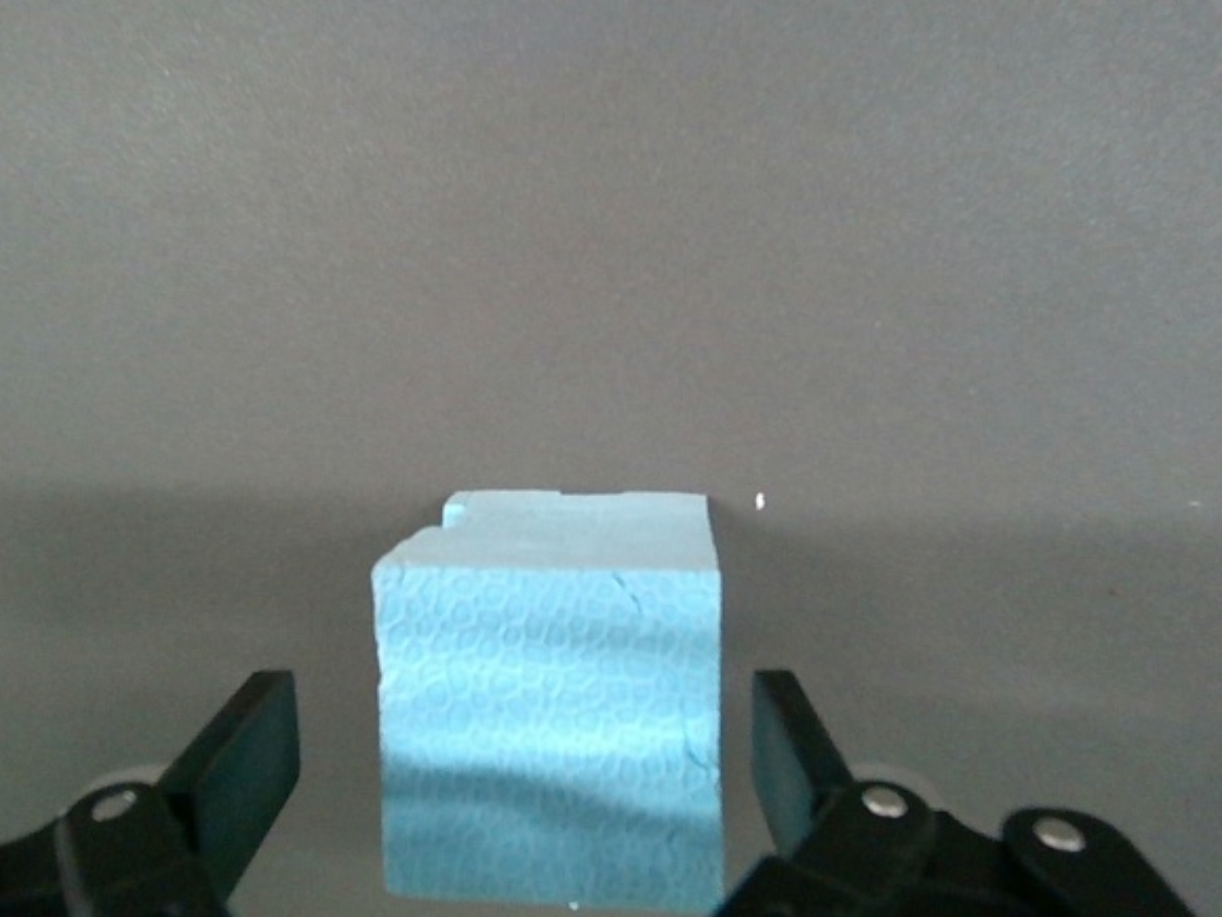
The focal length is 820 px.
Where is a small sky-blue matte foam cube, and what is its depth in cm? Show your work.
Pixel: (546, 719)
Opposite edges: (379, 704), (720, 701)
Span in pixels = √((720 - 379)² + (704 - 701)²) = 341 px
Actual span ≈ 5.6 cm
Depth = focal length · actual span / span in pixels = 820 · 5.6 / 341 = 13.5 cm
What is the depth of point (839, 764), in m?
0.118
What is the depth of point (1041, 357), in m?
0.185
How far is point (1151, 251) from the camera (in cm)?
18.1
